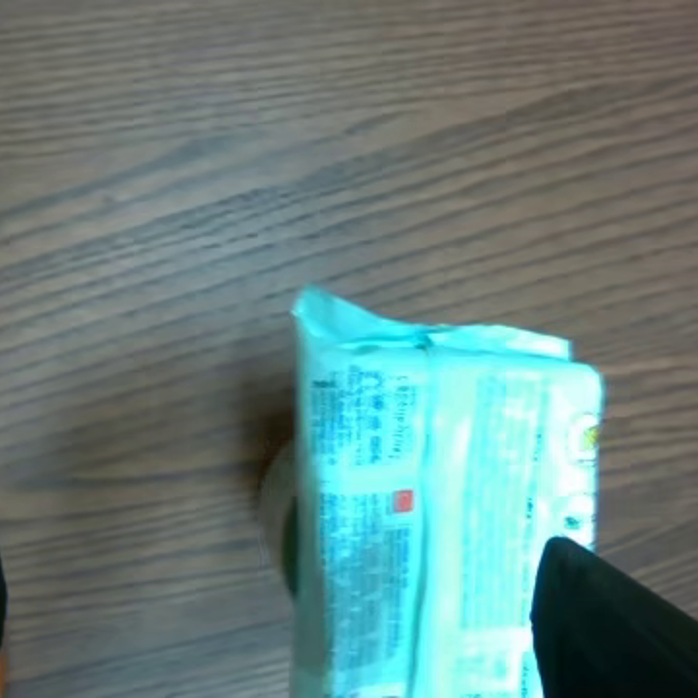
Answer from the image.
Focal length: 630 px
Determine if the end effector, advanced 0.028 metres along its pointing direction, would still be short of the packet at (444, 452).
yes
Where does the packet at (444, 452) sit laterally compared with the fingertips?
4.4 centimetres right to line up with the packet at (444, 452).
